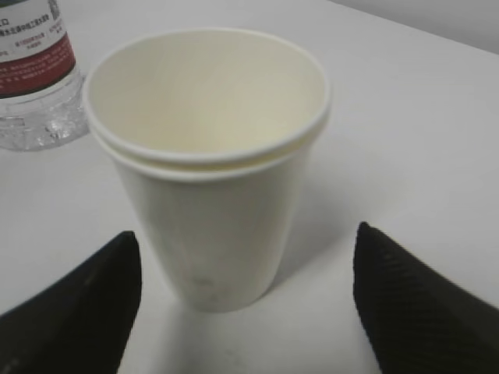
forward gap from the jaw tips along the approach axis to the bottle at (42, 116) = 11 centimetres.
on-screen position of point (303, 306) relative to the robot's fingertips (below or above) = Below.
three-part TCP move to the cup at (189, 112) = Left 2 centimetres, up 3 centimetres and forward 5 centimetres.
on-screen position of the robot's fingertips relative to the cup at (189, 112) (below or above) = Below.
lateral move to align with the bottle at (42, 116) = Left 11 centimetres.
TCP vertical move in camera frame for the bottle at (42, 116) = Up.
